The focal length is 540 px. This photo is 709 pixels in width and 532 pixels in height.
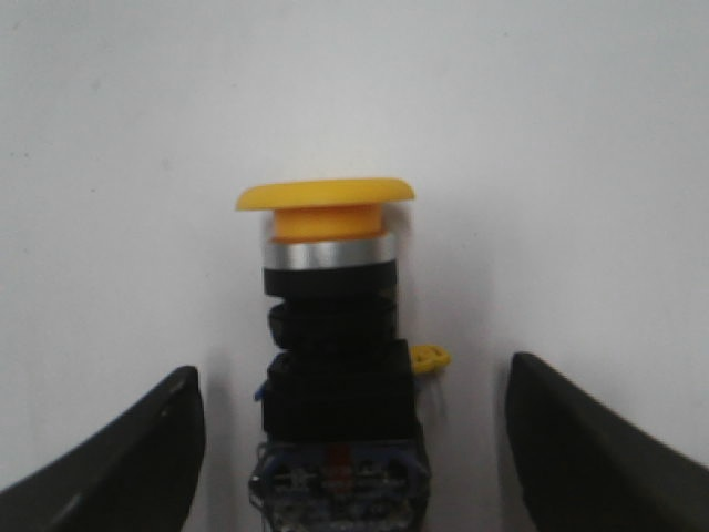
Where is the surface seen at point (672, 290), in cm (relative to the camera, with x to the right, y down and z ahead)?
(6.8, 0.8, 11.9)

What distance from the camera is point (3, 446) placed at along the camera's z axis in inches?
5.10

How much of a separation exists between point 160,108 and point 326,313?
6.7cm

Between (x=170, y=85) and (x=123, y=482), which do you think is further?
(x=170, y=85)

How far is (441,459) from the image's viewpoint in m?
0.123

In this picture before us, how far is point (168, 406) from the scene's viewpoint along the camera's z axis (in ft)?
0.314

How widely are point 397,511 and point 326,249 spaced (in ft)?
0.158

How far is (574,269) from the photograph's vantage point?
12.0 cm

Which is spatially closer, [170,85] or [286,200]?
[286,200]

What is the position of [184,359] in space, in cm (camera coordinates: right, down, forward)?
(-4.1, 2.5, 12.8)

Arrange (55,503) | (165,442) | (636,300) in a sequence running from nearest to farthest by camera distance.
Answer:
(55,503) < (165,442) < (636,300)

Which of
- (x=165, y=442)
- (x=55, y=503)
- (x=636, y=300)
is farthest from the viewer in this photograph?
(x=636, y=300)

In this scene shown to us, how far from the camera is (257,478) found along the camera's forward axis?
0.098m

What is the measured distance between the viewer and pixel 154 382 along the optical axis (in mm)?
129

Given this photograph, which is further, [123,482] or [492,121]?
[492,121]

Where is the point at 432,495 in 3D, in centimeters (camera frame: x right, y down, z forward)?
(1.7, 5.4, 12.3)

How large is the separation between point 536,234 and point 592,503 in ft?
0.188

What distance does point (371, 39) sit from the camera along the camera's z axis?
123 millimetres

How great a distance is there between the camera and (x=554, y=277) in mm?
120

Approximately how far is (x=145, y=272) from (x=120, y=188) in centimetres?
2.0

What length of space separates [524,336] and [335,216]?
0.174ft

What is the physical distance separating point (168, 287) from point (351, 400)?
5.7cm

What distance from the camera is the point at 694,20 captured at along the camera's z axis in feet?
0.378
